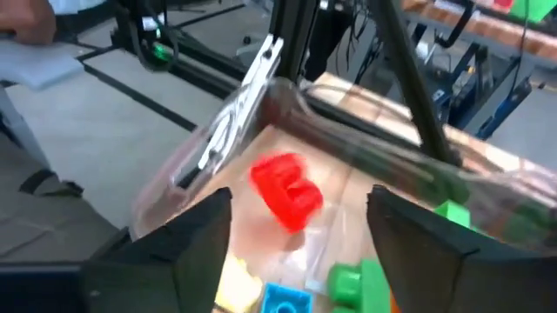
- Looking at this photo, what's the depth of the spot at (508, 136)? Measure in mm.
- Depth: 1969 mm.
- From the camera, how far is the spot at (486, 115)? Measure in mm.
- The depth is 1198 mm.
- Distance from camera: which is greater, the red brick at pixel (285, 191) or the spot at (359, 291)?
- It would be the red brick at pixel (285, 191).
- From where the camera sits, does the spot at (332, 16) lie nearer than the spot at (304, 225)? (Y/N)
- N.
